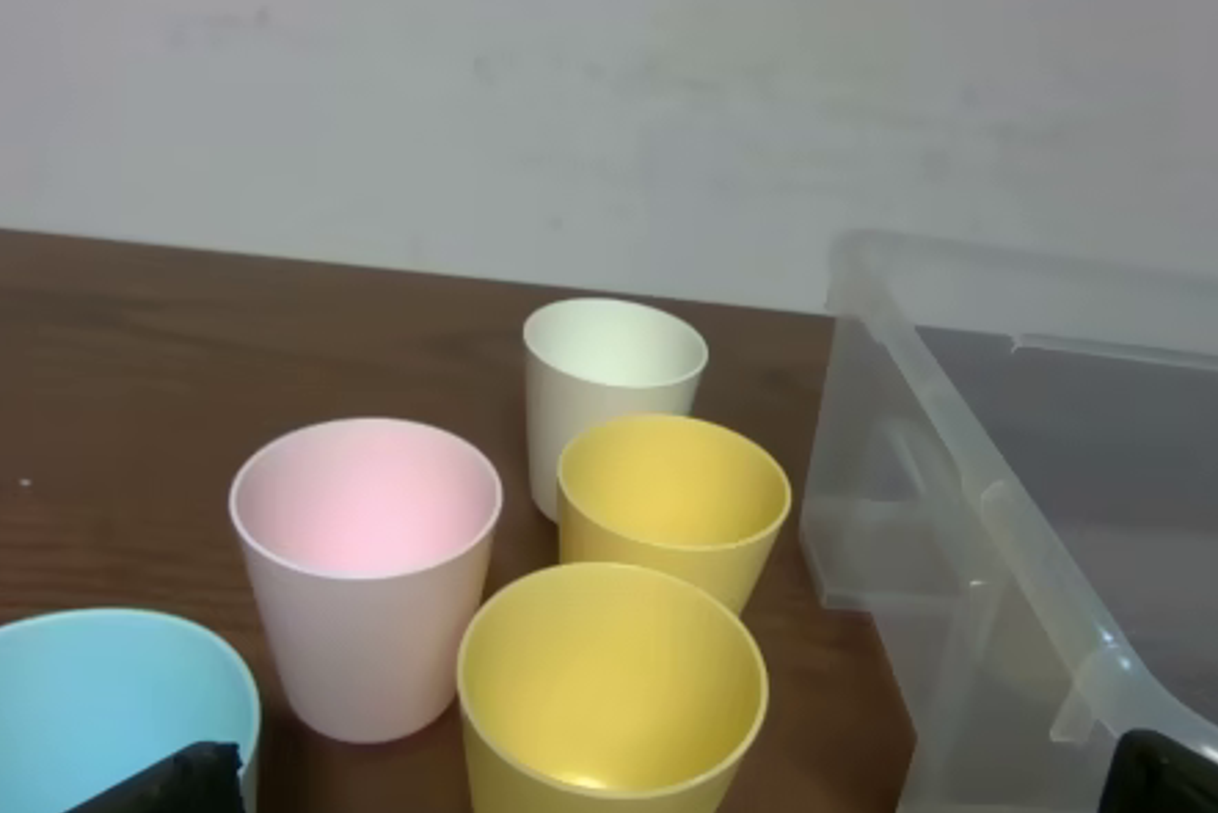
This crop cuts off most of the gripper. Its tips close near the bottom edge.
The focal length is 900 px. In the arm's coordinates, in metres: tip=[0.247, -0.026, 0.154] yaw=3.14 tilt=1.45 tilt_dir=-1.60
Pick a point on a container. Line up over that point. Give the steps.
Container: at (1175, 478)
Where the gripper would land: below the picture
Gap right in the picture ≈ 0.284 m
Gap up in the picture ≈ 0.307 m
Picture right, in the arm's axes = (cos(yaw), sin(yaw)) = (cos(3.14), sin(3.14)) = (-1.000, 0.002)
Picture up, in the arm's axes = (-sin(yaw), cos(yaw)) = (-0.002, -1.000)
Move = gap right × picture right + gap up × picture up = 0.284 × (-1.000, 0.002) + 0.307 × (-0.002, -1.000) = (-0.285, -0.306) m
New position = tip + move = (0.247, -0.026) + (-0.285, -0.306) = (-0.038, -0.332) m
Distance to move = √((-0.285)² + (-0.306)²) = 0.418 m
Already lined up (within 0.02 m)? 0.418 ≥ 0.02, so no
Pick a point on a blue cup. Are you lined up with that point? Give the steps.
Blue cup: at (64, 698)
Where the gripper would land: below the picture
Gap right in the picture ≈ -0.122 m
Gap up in the picture ≈ 0.084 m
Picture right, in the arm's axes = (cos(yaw), sin(yaw)) = (cos(3.14), sin(3.14)) = (-1.000, 0.002)
Picture up, in the arm's axes = (-sin(yaw), cos(yaw)) = (-0.002, -1.000)
Move = gap right × picture right + gap up × picture up = -0.122 × (-1.000, 0.002) + 0.084 × (-0.002, -1.000) = (0.122, -0.084) m
New position = tip + move = (0.247, -0.026) + (0.122, -0.084) = (0.369, -0.110) m
Distance to move = √(0.122² + (-0.084)²) = 0.148 m
Lined up (within 0.02 m)? 0.148 ≥ 0.02, so no
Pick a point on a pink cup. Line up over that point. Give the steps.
Pink cup: at (365, 502)
Where the gripper would land: below the picture
Gap right in the picture ≈ -0.077 m
Gap up in the picture ≈ 0.179 m
Picture right, in the arm's axes = (cos(yaw), sin(yaw)) = (cos(3.14), sin(3.14)) = (-1.000, 0.002)
Picture up, in the arm's axes = (-sin(yaw), cos(yaw)) = (-0.002, -1.000)
Move = gap right × picture right + gap up × picture up = -0.077 × (-1.000, 0.002) + 0.179 × (-0.002, -1.000) = (0.077, -0.179) m
New position = tip + move = (0.247, -0.026) + (0.077, -0.179) = (0.324, -0.205) m
Distance to move = √(0.077² + (-0.179)²) = 0.195 m
Already lined up (within 0.02 m)? 0.195 ≥ 0.02, so no
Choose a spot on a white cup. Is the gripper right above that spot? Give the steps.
White cup: at (615, 354)
Where the gripper would land: below the picture
Gap right in the picture ≈ 0.000 m
Gap up in the picture ≈ 0.293 m
Picture right, in the arm's axes = (cos(yaw), sin(yaw)) = (cos(3.14), sin(3.14)) = (-1.000, 0.002)
Picture up, in the arm's axes = (-sin(yaw), cos(yaw)) = (-0.002, -1.000)
Move = gap right × picture right + gap up × picture up = 0.000 × (-1.000, 0.002) + 0.293 × (-0.002, -1.000) = (-0.001, -0.293) m
New position = tip + move = (0.247, -0.026) + (-0.001, -0.293) = (0.246, -0.319) m
Distance to move = √((-0.001)² + (-0.293)²) = 0.293 m
Lined up (within 0.02 m)? 0.293 ≥ 0.02, so no
